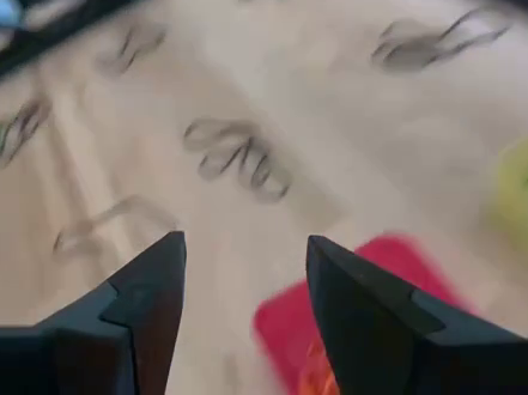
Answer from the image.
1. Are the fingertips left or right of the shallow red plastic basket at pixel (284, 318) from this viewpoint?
left
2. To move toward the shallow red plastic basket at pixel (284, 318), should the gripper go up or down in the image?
down
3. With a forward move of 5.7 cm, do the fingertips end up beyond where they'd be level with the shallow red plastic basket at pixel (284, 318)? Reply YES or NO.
NO
